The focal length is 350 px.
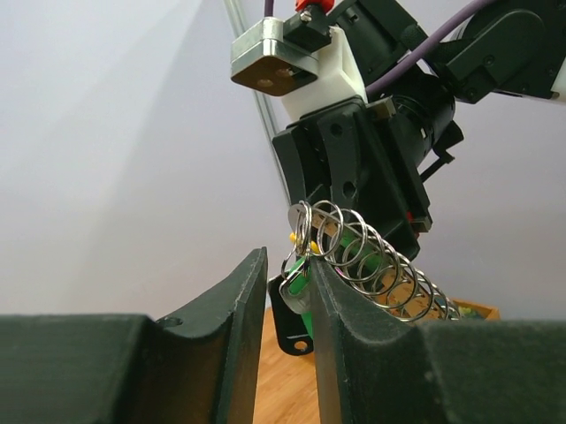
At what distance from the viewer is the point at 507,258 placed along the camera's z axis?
65.7 cm

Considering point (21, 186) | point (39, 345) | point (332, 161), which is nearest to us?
point (39, 345)

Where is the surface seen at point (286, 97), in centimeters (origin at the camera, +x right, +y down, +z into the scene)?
(-0.2, -7.6, 22.2)

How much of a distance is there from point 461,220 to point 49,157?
2.770ft

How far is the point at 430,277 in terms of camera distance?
80.6 cm

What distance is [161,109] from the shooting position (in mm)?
825

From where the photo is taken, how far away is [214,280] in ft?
3.03

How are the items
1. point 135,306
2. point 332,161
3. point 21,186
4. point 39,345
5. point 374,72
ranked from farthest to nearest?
point 135,306
point 21,186
point 374,72
point 332,161
point 39,345

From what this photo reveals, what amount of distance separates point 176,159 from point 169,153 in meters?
0.02

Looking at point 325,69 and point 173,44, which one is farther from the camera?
point 173,44

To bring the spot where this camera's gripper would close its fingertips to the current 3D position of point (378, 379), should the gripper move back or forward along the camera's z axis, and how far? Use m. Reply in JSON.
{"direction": "back", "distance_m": 0.103}

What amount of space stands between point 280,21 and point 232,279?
5.74 inches

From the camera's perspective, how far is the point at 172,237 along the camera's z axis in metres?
0.85

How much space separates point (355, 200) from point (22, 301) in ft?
2.49

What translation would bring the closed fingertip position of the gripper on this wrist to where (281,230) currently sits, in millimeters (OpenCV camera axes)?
(-20, 27, 911)

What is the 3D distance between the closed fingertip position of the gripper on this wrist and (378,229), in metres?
0.08

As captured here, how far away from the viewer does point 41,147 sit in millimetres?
683

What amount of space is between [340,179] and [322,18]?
8.6 cm

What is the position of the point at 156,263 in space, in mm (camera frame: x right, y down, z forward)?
(-317, 117, 831)

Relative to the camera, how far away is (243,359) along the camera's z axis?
79 mm

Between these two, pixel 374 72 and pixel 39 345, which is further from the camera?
pixel 374 72

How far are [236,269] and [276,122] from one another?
92.6 centimetres

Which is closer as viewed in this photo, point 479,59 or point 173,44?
point 479,59

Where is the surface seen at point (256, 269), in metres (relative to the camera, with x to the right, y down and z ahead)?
(-0.011, 0.018, 0.116)

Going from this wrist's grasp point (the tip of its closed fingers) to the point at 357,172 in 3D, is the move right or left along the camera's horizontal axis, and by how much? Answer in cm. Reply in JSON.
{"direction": "right", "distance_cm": 3.8}

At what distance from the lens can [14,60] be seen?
65.3cm

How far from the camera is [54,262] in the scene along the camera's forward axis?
70.1 cm
